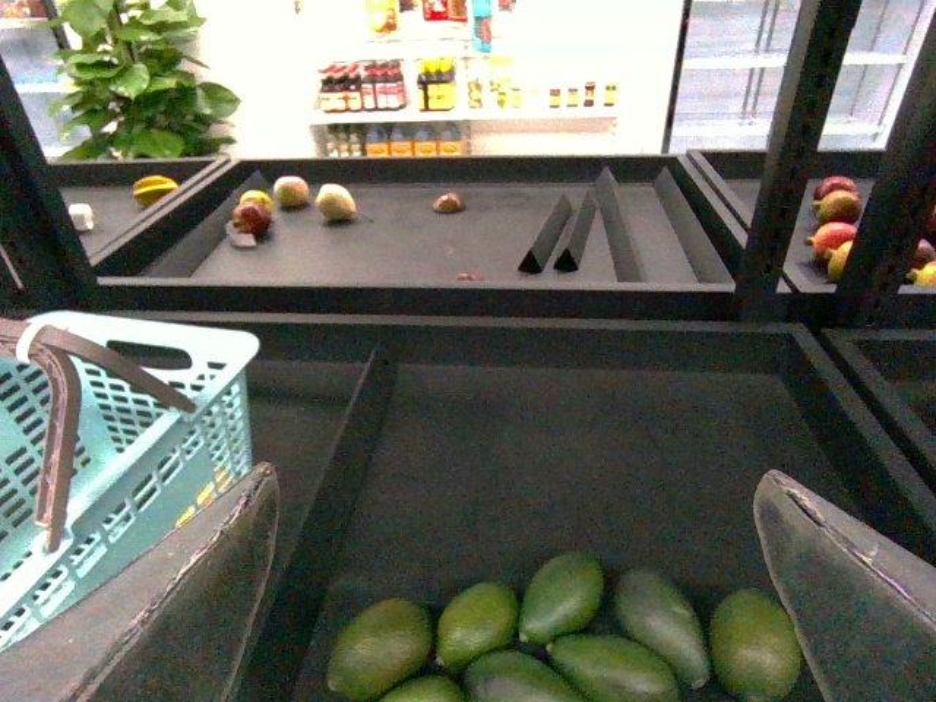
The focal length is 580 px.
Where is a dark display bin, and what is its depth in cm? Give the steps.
Position in the image: (635, 255)
Edge pixels: (165, 237), (730, 237)
Size in pixels = 730 − 165 = 565 px
True size ≈ 113.4 cm
Depth = focal length × true size / size in pixels = 580 × 113.4 / 565 = 116.4 cm
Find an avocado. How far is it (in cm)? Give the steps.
Position in the image: (612, 669)
Edge pixels: (555, 668), (669, 668)
Size in pixels = 669 − 555 = 114 px
True size ≈ 8.7 cm
Depth = focal length × true size / size in pixels = 580 × 8.7 / 114 = 44.3 cm
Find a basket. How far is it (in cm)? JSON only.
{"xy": [151, 461], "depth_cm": 42.0}
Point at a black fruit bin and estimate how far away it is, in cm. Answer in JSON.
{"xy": [502, 445], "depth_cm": 70.2}
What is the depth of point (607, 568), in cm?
54.3
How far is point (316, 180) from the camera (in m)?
1.59
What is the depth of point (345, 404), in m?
0.77
